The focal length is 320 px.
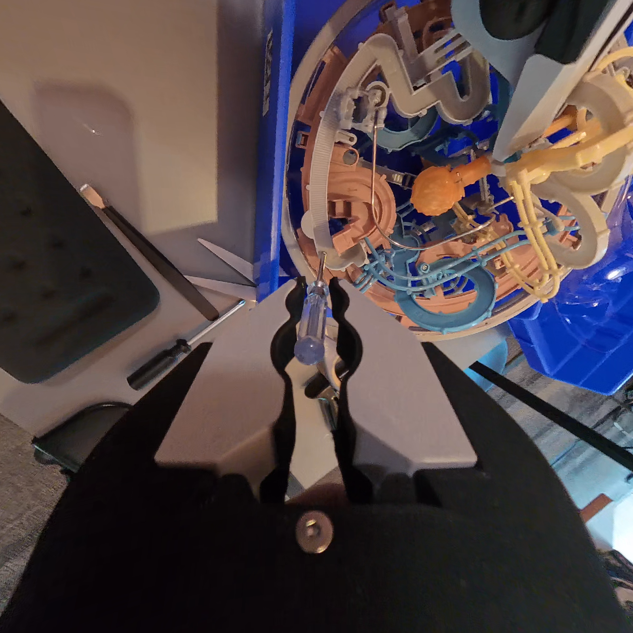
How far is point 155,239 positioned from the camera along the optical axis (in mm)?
225

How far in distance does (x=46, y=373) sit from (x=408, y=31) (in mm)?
288

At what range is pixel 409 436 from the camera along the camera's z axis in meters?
0.07

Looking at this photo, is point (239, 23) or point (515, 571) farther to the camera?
point (239, 23)

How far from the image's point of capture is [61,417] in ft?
0.81

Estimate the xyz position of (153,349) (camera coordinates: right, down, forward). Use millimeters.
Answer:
(-128, 26, 252)

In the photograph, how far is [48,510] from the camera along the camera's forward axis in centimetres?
107.0

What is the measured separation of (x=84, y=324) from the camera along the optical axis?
0.21 metres

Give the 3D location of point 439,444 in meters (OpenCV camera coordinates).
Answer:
(0.026, 0.027, 0.067)

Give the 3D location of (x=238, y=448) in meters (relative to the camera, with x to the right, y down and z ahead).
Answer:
(-0.016, 0.027, 0.066)

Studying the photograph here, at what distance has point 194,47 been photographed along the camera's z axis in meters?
0.20

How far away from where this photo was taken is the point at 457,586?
0.146 ft

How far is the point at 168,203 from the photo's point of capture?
0.721 ft

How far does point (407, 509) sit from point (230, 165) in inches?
9.21

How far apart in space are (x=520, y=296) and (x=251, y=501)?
0.23 metres

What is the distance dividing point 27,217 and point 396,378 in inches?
8.79

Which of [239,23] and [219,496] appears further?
[239,23]

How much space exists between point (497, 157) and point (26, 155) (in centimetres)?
25.3

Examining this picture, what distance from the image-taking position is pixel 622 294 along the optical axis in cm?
37.4

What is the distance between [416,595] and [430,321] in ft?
0.51
